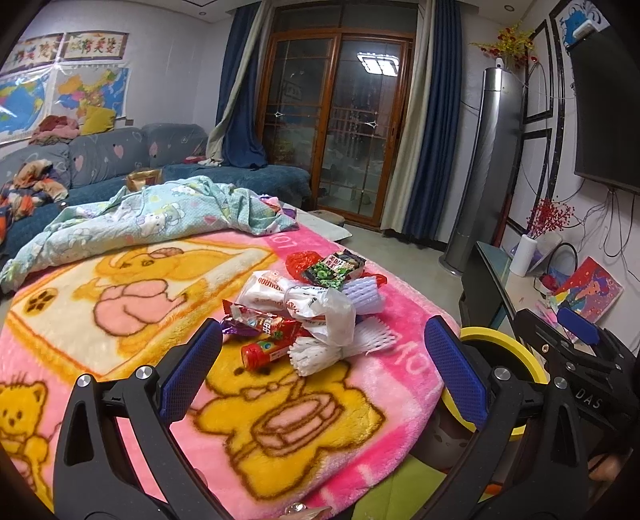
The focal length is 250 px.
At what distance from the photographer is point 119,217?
1.488ft

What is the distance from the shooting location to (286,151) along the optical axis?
2723mm

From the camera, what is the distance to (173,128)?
2.32m

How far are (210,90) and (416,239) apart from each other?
316.5 centimetres

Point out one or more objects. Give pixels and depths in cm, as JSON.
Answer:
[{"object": "pink cartoon blanket", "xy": [132, 304], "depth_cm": 29.9}]

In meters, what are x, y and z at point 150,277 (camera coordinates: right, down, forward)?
(-0.309, 0.041, 0.372)

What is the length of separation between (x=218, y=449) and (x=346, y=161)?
8.924ft

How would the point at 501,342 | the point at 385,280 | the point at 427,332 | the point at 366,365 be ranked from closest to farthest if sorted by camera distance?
the point at 427,332 → the point at 366,365 → the point at 385,280 → the point at 501,342

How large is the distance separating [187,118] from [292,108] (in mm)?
1521

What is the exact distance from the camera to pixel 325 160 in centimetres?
263.8

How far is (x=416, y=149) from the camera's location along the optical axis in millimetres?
1878

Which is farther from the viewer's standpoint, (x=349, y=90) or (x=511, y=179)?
(x=349, y=90)

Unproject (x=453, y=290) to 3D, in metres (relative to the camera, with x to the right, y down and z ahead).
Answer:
(0.976, 0.260, 1.608)

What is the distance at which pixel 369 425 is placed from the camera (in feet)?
0.67

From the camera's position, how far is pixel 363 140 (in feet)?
7.89

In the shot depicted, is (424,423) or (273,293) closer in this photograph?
(424,423)

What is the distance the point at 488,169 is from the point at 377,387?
189.7 cm

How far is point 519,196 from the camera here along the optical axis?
56.15 inches
